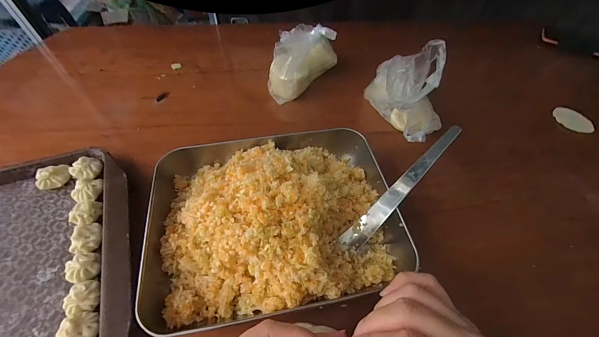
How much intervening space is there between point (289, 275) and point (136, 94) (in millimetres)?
406

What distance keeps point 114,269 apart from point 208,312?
97 mm

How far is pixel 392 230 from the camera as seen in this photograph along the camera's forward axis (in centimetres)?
28.8

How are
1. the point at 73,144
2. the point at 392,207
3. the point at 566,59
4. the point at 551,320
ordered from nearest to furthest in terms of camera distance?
the point at 392,207 → the point at 551,320 → the point at 73,144 → the point at 566,59

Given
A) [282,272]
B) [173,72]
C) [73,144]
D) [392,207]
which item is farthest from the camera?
[173,72]

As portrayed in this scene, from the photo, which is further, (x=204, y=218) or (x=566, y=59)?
(x=566, y=59)

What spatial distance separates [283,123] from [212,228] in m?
0.25

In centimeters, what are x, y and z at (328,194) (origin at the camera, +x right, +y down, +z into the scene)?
(3.0, 2.6, 26.4)

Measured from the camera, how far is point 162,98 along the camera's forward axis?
0.43 meters

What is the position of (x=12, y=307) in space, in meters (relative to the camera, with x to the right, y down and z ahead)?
(-0.273, 0.131, 0.245)

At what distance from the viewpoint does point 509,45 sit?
1002 mm

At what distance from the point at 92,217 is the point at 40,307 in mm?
90

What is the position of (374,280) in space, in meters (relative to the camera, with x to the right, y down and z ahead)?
(0.074, 0.111, 0.255)

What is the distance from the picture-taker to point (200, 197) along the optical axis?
0.852 ft

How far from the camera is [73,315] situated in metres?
0.23

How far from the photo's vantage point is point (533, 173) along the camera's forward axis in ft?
1.19

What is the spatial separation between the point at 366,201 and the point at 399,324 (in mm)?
149

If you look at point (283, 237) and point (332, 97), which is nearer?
point (283, 237)

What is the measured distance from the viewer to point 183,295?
23.7cm

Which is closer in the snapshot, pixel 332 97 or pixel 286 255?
pixel 286 255

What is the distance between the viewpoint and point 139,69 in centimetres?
47.2

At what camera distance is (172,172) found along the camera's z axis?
12.15 inches

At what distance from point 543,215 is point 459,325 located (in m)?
0.30
